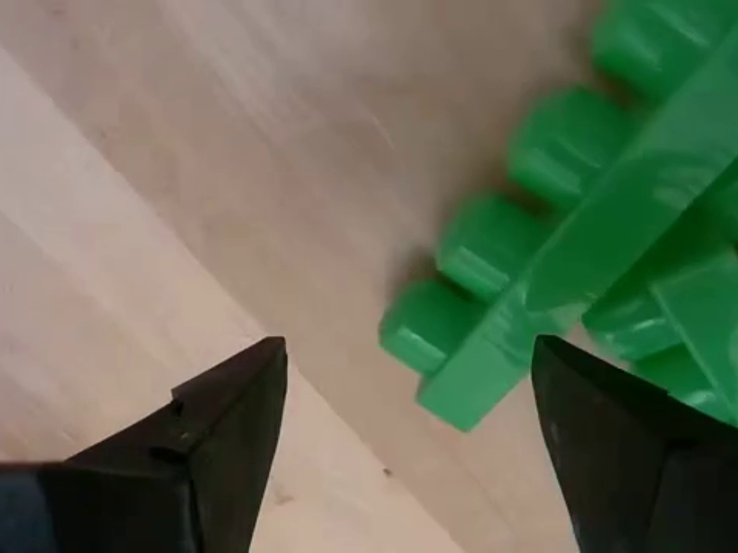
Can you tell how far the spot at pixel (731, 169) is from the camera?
~10.6 cm.
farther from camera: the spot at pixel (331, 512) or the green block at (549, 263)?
The spot at pixel (331, 512).
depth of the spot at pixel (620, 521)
~6.9 cm.
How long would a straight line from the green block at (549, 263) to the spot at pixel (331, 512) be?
~15.2 cm.
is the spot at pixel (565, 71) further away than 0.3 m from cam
Nope.
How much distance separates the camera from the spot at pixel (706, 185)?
~10.2 cm.
